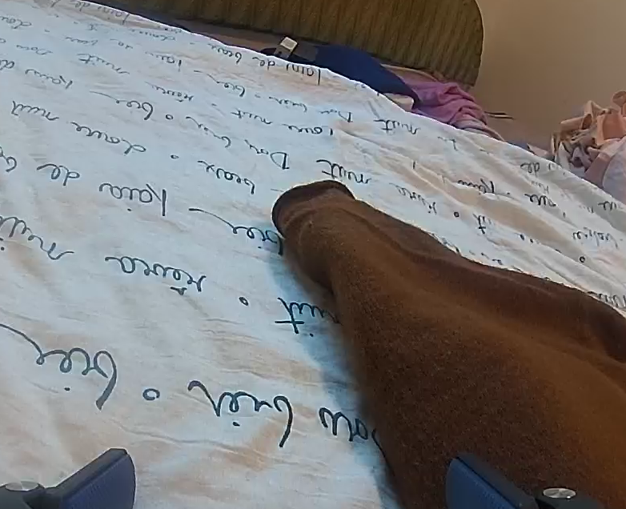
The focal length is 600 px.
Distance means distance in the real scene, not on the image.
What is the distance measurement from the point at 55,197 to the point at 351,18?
1.477 metres

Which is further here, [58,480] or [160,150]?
[160,150]

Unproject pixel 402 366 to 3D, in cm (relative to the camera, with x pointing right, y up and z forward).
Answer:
(2.9, -3.6, 19.0)

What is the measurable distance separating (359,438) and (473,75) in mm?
2312

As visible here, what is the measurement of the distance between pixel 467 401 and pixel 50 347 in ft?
0.431

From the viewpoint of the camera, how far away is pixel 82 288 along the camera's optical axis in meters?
0.210

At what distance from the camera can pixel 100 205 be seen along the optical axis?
10.66 inches

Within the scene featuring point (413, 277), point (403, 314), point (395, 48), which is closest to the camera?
point (403, 314)

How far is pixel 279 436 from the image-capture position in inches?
7.18

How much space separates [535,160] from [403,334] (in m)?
0.582

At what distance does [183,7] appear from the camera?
1.174 metres

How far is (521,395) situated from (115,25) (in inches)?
21.89

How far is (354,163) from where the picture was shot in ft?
1.526

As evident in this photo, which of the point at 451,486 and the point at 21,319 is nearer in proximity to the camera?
the point at 451,486

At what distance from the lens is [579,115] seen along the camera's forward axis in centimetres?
116.5

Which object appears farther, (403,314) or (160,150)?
(160,150)

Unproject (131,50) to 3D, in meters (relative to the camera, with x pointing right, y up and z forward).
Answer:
(-0.159, 0.185, 0.495)

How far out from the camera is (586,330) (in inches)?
10.26

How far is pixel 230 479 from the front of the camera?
0.159 meters

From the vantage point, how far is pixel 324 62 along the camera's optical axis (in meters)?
1.066

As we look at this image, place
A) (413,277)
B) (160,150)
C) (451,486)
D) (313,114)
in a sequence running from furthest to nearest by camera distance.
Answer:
(313,114) > (160,150) > (413,277) > (451,486)

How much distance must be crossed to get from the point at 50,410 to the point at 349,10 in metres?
1.582

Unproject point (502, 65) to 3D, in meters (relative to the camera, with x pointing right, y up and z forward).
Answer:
(0.760, 0.777, 2.244)
